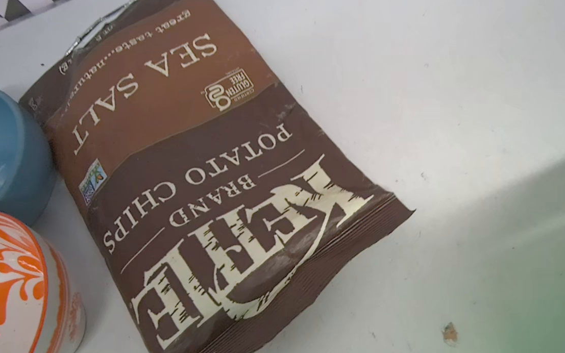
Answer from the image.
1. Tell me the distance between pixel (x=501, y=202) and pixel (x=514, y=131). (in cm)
Estimated: 4.9 cm.
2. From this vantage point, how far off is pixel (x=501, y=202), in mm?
It's about 202 mm away.
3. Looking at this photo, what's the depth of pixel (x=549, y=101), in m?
The depth is 0.217 m.
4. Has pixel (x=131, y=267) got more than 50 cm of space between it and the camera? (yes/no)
No
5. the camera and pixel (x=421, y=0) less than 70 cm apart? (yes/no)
Yes
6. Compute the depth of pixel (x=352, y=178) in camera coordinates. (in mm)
I'd say 215 mm.
